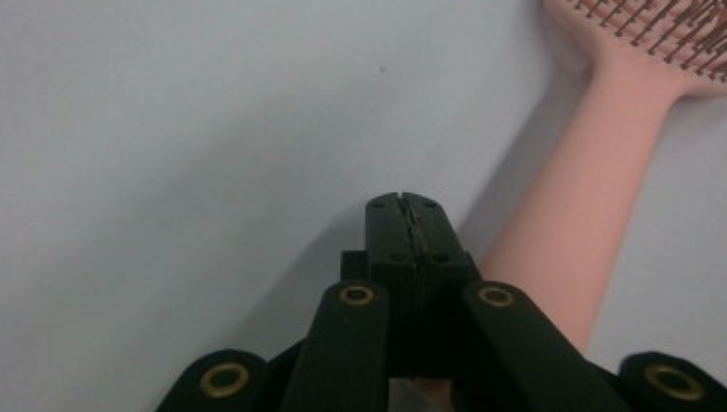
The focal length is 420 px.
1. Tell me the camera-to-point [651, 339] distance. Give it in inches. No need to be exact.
about 4 inches
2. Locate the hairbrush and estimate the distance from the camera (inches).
[591, 164], 4 inches
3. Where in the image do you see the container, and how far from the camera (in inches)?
not found
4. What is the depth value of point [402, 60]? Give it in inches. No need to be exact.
about 5 inches
